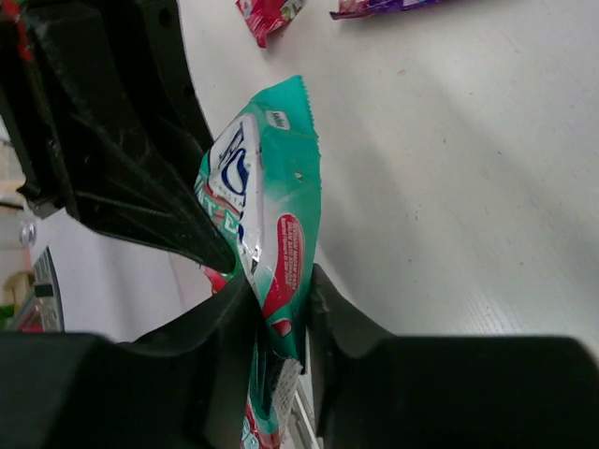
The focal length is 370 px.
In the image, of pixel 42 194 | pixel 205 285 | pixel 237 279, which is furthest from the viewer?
pixel 205 285

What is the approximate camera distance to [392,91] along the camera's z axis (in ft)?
0.924

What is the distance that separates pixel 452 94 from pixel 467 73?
16mm

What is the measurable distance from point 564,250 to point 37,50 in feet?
0.880

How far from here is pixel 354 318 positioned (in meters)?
0.090

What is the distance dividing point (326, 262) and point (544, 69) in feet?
0.661

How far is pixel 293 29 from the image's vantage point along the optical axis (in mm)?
349

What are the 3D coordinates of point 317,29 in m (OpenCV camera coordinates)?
(0.016, -0.182, 0.331)

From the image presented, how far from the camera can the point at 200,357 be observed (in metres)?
0.071

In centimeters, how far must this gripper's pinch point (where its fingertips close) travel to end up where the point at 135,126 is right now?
8.6

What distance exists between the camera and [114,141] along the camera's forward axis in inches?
5.72

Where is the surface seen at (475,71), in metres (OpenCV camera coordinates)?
(0.118, -0.106, 0.243)

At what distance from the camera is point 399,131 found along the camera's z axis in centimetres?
27.7

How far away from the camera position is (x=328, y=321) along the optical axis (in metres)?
0.090

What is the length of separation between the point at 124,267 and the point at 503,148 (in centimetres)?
52.7

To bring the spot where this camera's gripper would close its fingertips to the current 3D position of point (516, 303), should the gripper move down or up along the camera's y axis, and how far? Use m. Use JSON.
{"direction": "down", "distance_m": 0.029}

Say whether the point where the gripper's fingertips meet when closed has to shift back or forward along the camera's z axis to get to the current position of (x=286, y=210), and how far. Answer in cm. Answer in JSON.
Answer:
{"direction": "back", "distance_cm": 1.9}

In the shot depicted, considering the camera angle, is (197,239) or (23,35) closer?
(23,35)

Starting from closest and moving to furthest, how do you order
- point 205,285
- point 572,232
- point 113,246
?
point 572,232 → point 205,285 → point 113,246

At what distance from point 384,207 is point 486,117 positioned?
92 mm

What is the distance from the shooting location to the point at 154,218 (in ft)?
0.598

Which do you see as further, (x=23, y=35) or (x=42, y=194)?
(x=42, y=194)

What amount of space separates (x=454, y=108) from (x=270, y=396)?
0.724 ft

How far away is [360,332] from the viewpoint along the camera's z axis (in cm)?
8.0

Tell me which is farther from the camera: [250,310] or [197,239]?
[197,239]

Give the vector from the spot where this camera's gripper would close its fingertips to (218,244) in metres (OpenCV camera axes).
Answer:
(-0.032, -0.010, 0.023)

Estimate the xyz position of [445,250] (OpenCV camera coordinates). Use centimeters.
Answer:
(10.1, 1.4, 25.2)
